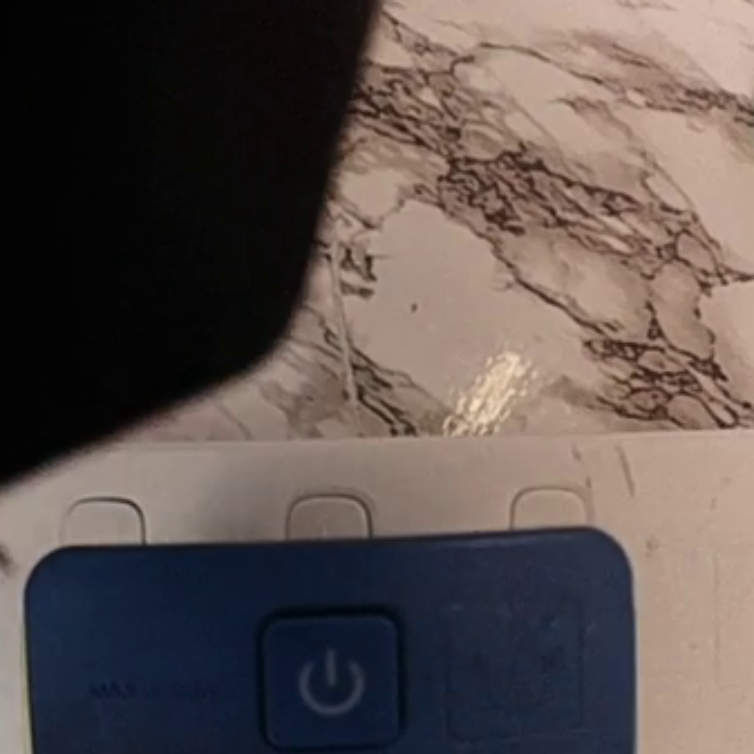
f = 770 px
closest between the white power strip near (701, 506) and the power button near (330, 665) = power button
